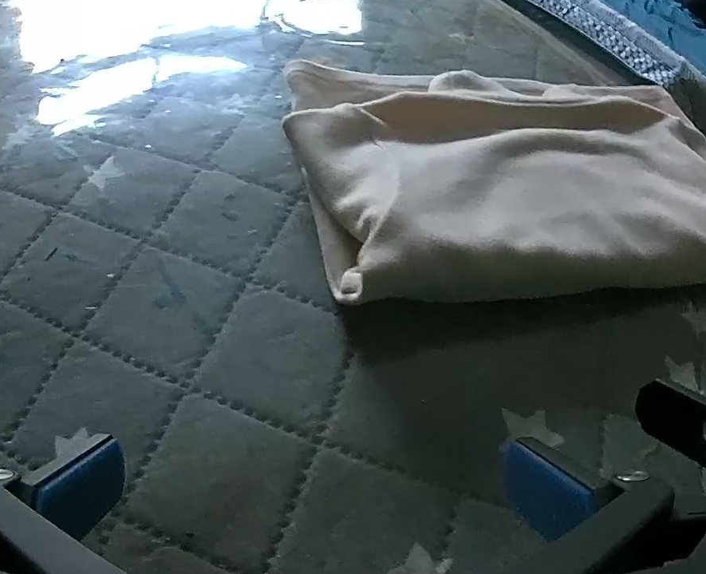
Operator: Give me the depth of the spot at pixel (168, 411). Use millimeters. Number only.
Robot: 206
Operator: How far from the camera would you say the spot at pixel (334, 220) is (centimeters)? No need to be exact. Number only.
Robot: 26
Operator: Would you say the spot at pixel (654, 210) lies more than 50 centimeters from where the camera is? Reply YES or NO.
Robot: NO.
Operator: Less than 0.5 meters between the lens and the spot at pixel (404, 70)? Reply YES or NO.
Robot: YES.
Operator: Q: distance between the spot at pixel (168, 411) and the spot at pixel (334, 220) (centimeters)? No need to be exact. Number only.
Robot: 11
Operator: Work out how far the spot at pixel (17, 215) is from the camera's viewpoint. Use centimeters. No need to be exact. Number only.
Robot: 26
